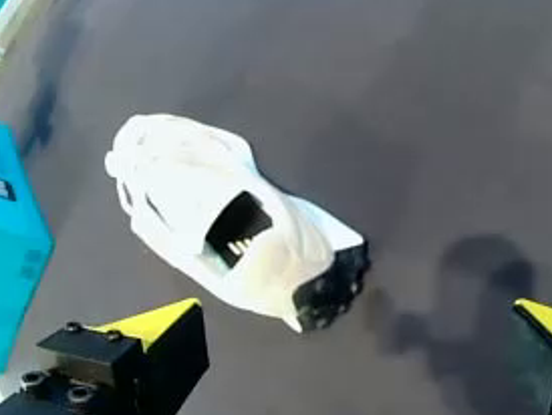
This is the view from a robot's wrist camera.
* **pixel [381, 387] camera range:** 30.4 centimeters
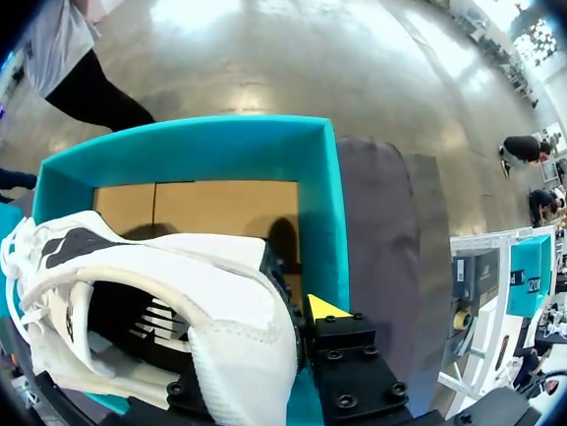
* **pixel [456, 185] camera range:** 135.4 centimeters
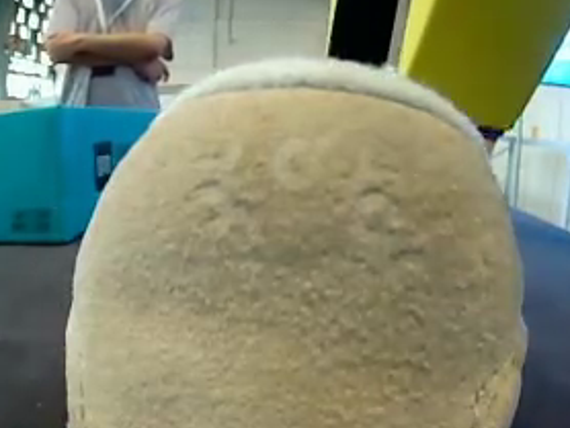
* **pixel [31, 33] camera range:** 561.8 centimeters
